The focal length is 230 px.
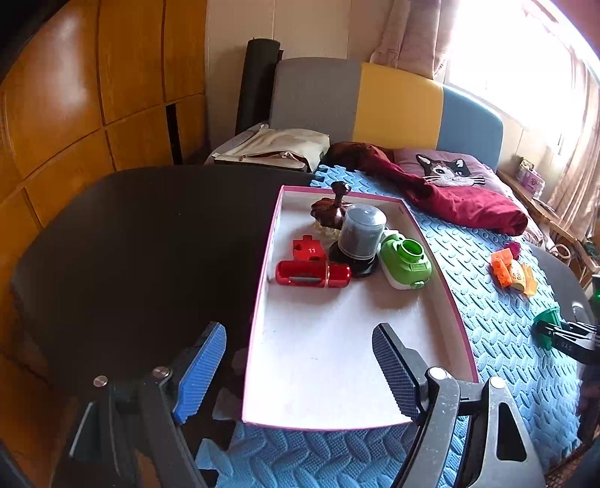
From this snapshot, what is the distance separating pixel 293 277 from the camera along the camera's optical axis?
216 mm

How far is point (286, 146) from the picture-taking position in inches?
22.48

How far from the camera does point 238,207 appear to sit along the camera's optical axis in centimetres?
36.4

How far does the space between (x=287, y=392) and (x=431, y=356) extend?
135 mm

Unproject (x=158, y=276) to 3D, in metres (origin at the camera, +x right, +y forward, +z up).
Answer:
(-0.174, 0.250, -0.018)

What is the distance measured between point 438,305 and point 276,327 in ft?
0.568

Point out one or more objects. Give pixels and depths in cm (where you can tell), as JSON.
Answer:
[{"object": "wooden wardrobe", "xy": [75, 94]}, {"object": "red cylinder", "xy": [313, 274], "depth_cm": 21.7}, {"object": "bag", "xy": [270, 150], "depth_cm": 56.7}, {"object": "grey capped container", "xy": [362, 233], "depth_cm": 21.4}, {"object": "black table", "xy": [131, 244], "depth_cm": 29.3}, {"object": "pink-rimmed white tray", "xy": [262, 285], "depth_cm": 19.6}]

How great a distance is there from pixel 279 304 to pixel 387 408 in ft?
0.441

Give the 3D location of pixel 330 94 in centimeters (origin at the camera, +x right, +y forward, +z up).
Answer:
(13.5, 77.5, 70.3)

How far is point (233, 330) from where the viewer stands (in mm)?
206

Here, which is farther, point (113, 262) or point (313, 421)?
point (113, 262)

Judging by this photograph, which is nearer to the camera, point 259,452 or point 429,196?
point 259,452

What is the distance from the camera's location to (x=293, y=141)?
61.7 cm

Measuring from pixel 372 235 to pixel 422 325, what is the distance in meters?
0.104

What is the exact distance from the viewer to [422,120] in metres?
0.733

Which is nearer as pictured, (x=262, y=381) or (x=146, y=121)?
(x=262, y=381)

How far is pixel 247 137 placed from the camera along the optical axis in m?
0.731

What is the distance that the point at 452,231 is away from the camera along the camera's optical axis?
335mm
